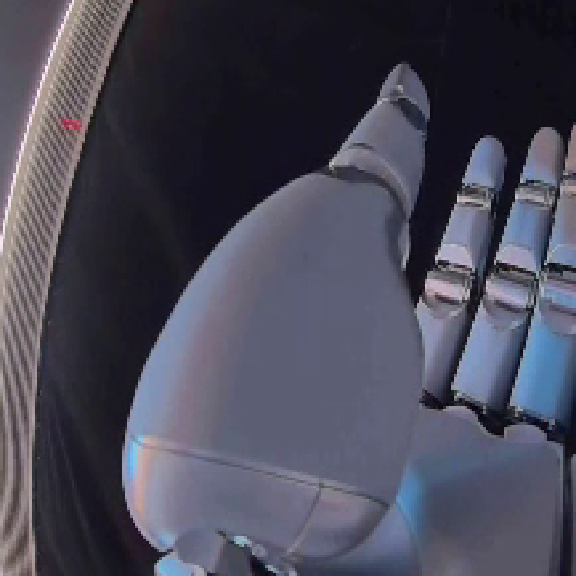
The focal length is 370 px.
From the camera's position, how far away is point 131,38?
3.313 feet

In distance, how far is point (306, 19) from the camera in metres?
0.596

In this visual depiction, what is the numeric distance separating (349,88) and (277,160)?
153 millimetres

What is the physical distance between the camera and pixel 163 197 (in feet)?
2.538

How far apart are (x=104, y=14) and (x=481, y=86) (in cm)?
119.6

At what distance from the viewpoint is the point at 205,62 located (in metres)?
0.753

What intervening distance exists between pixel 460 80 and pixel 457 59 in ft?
0.097

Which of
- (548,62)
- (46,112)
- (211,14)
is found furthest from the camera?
(46,112)

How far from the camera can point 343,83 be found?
21.11 inches

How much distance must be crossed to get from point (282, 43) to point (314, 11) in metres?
0.078

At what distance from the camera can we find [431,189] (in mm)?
447

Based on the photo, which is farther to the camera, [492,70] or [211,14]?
[211,14]

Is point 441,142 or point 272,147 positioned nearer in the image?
point 441,142

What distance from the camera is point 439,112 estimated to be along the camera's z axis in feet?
1.454

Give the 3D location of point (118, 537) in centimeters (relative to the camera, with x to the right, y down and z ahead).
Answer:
(-41.3, 47.7, 77.4)

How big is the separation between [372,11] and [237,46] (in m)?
0.310

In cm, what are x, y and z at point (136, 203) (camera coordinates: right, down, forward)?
(-36.3, -14.7, 83.4)

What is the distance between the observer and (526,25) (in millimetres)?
371

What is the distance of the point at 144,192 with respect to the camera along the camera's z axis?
819 mm

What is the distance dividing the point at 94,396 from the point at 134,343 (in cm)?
21.5

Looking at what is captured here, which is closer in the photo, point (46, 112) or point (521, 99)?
point (521, 99)

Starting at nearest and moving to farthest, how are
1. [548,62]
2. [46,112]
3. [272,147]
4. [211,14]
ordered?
[548,62], [272,147], [211,14], [46,112]

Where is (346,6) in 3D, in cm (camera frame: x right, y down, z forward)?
(8.9, -39.0, 54.9)
